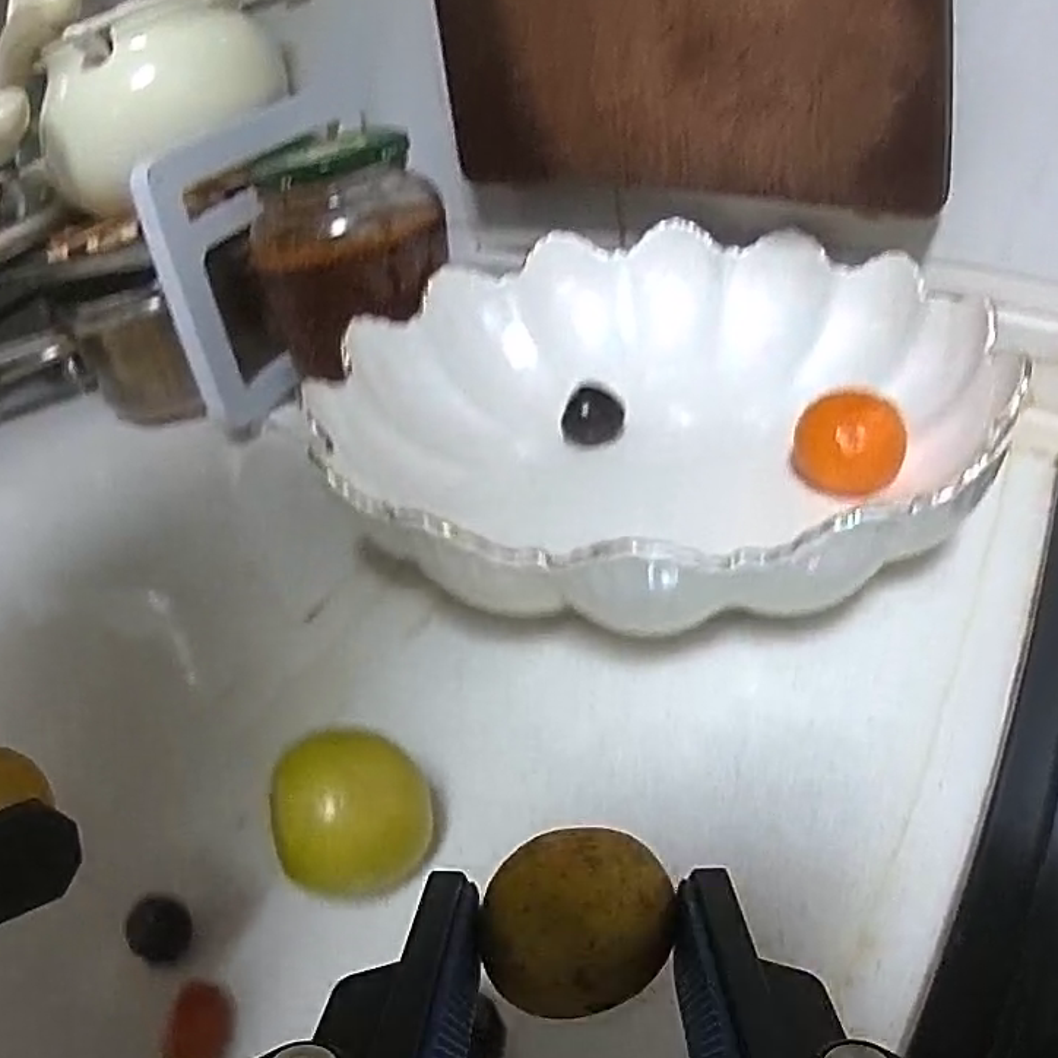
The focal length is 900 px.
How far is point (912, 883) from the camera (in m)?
0.228
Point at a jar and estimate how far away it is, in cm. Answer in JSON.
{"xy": [351, 252], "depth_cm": 38.7}
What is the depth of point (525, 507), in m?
0.368
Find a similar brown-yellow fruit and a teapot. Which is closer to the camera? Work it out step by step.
Similar brown-yellow fruit: pixel (576, 921), depth ≈ 11.1 cm
Teapot: pixel (155, 85), depth ≈ 38.6 cm
Depths: 11.1 < 38.6
Closer: similar brown-yellow fruit
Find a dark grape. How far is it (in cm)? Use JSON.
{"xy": [155, 927], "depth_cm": 23.4}
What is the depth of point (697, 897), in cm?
11.3
